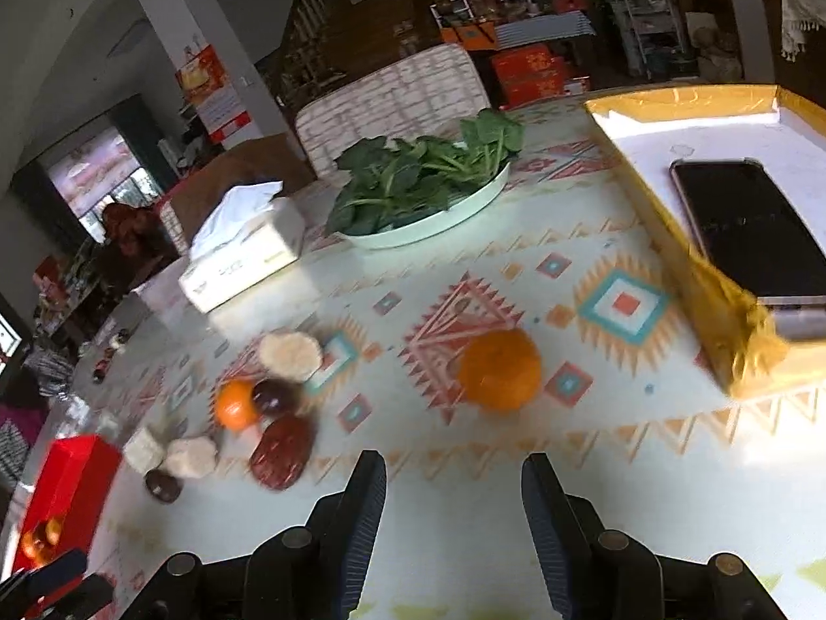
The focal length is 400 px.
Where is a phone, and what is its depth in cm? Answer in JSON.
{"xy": [754, 234], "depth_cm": 17.0}
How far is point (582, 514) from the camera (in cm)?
8.6
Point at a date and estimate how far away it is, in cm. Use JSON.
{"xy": [281, 451], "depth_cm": 18.8}
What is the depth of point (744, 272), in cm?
15.9
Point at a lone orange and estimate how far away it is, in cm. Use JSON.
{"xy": [501, 370], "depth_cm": 16.2}
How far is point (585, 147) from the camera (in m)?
0.335
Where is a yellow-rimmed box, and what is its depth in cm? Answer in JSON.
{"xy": [744, 325], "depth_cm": 11.3}
